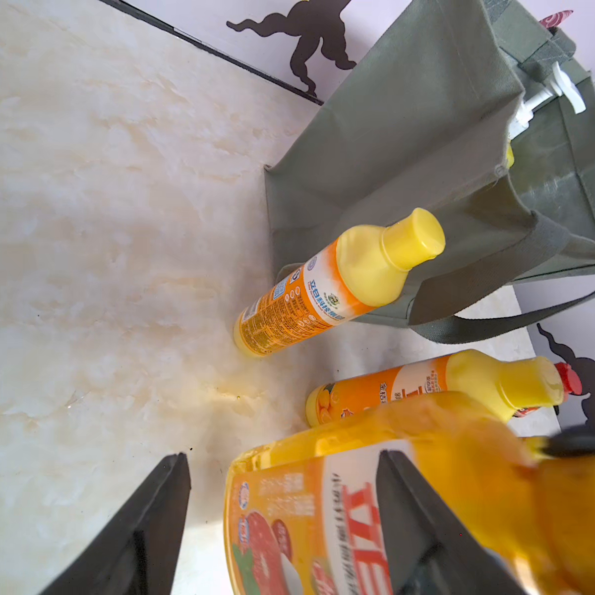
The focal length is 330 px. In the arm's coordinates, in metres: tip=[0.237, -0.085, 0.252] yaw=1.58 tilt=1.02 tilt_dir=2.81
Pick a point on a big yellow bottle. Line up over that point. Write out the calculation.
Big yellow bottle: pixel (572, 519)
Spot straight below the gripper: (146, 466)
Error right in the picture ≈ 0.074 m
Error up in the picture ≈ -0.011 m
Picture right, in the arm's axes = (cos(yaw), sin(yaw)) = (cos(1.58), sin(1.58)) = (-0.009, 1.000)
Picture up, in the arm's axes = (-sin(yaw), cos(yaw)) = (-1.000, -0.009)
Move = error right × picture right + error up × picture up = 0.074 × (-0.009, 1.000) + (-0.011) × (-1.000, -0.009) = (0.010, 0.074) m
New position = tip + move = (0.237, -0.085) + (0.010, 0.074) = (0.247, -0.011) m
Length of the move = √(0.010² + 0.074²) = 0.075 m
Lined up before the move (within 0.02 m)? 0.075 ≥ 0.02, so no
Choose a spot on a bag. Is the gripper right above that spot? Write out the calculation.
Bag: pixel (400, 145)
Spot straight below the gripper: (146, 466)
Error right in the picture ≈ 0.158 m
Error up in the picture ≈ 0.257 m
Picture right, in the arm's axes = (cos(yaw), sin(yaw)) = (cos(1.58), sin(1.58)) = (-0.009, 1.000)
Picture up, in the arm's axes = (-sin(yaw), cos(yaw)) = (-1.000, -0.009)
Move = error right × picture right + error up × picture up = 0.158 × (-0.009, 1.000) + 0.257 × (-1.000, -0.009) = (-0.258, 0.156) m
New position = tip + move = (0.237, -0.085) + (-0.258, 0.156) = (-0.021, 0.071) m
Length of the move = √((-0.258)² + 0.156²) = 0.301 m
Lined up (within 0.02 m)? 0.301 ≥ 0.02, so no
